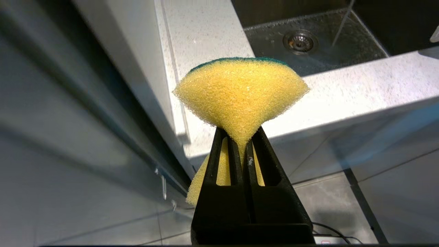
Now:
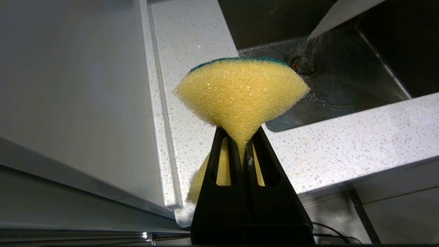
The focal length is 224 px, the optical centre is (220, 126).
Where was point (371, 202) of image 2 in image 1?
[365, 180]
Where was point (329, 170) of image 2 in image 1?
[319, 113]
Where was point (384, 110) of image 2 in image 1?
[370, 66]
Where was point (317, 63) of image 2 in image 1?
[312, 41]
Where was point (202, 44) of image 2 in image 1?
[206, 13]
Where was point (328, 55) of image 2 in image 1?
[324, 33]
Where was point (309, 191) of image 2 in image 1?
[302, 130]
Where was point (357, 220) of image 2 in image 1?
[351, 198]
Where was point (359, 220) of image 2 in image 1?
[354, 198]
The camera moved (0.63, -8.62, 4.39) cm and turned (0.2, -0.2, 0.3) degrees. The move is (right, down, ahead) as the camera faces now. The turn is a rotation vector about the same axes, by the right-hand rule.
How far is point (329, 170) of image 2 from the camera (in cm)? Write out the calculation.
Same point in image 1: (319, 113)
Lens distortion: small
With the camera's turn undone = (319, 113) rotated by (-0.2, 0.2, -0.3) degrees = (320, 113)
Shift in y = 113 - 170 = -57 px
Pixels from centre = 113 - 126 = -13 px
Depth = (focal length * move down - pixels from centre * move ahead) / shift = (224 * (-8.62) - (-13) * 4.39) / (-57) = (-1930.88 - (-57.07)) / (-57) = -1873.81 / (-57) = 32.9 cm
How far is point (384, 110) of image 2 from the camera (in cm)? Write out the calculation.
Same point in image 1: (370, 66)
Lens distortion: small
With the camera's turn undone = (370, 66) rotated by (-0.2, 0.2, -0.3) degrees = (371, 66)
Shift in y = 66 - 110 = -44 px
Pixels from centre = 66 - 126 = -60 px
Depth = (focal length * move down - pixels from centre * move ahead) / shift = (224 * (-8.62) - (-60) * 4.39) / (-44) = (-1930.88 - (-263.4)) / (-44) = -1667.48 / (-44) = 37.9 cm
